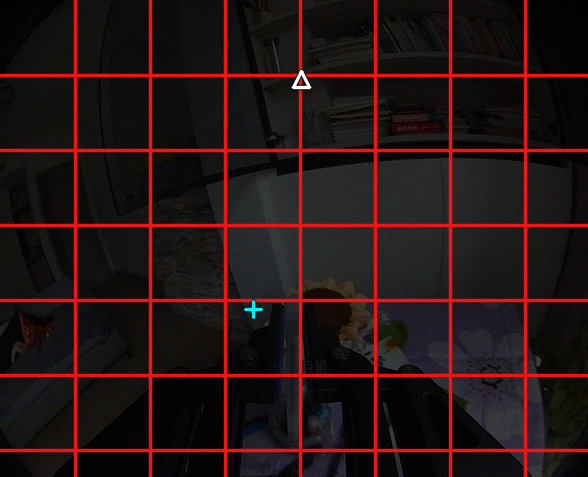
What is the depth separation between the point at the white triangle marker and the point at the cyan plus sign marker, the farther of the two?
About 35.6 centimetres

